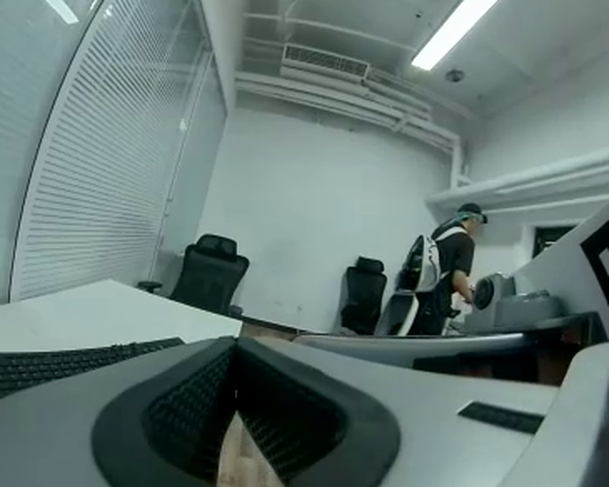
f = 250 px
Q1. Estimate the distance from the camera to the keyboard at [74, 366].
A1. ~0.311 metres.

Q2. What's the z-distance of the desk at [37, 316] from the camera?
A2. ~0.387 metres.

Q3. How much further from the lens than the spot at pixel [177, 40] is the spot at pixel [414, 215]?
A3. ~2.246 metres.

